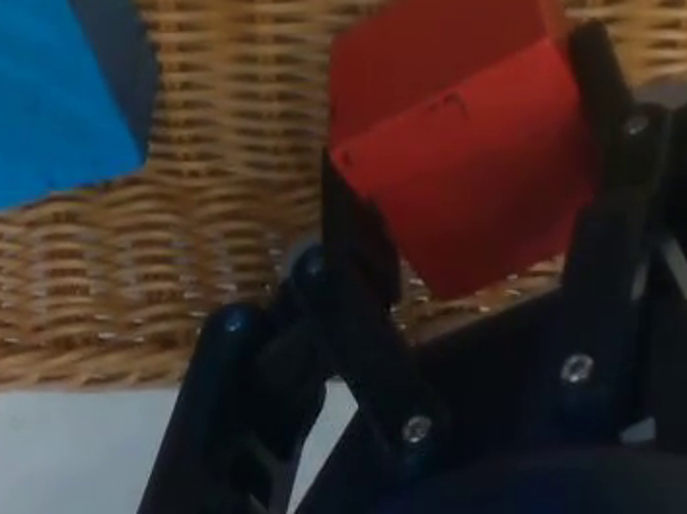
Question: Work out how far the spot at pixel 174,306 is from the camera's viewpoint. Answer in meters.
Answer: Roughly 0.299 m.

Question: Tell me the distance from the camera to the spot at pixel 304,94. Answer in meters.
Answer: Roughly 0.308 m.

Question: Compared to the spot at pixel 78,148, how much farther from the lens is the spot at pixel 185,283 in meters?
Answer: Roughly 0.050 m.

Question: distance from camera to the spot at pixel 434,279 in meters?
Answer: Roughly 0.234 m.

